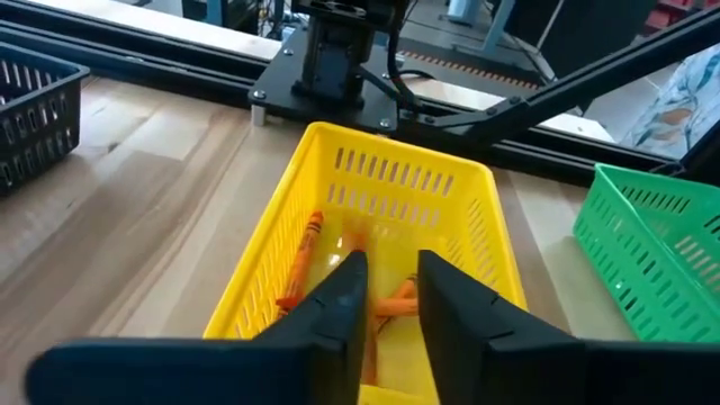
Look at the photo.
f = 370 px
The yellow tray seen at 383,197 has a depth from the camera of 23.6cm.
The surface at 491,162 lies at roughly 34.1cm from the camera.
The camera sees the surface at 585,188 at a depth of 34.8cm.
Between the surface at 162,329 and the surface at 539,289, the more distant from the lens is the surface at 539,289.
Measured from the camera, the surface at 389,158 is 22.2cm away.
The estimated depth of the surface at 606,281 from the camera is 24.7cm.
